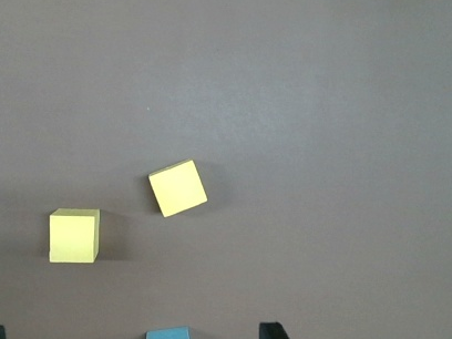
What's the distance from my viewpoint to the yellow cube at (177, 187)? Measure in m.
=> about 0.564 m
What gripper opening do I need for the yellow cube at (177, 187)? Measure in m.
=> about 0.061 m
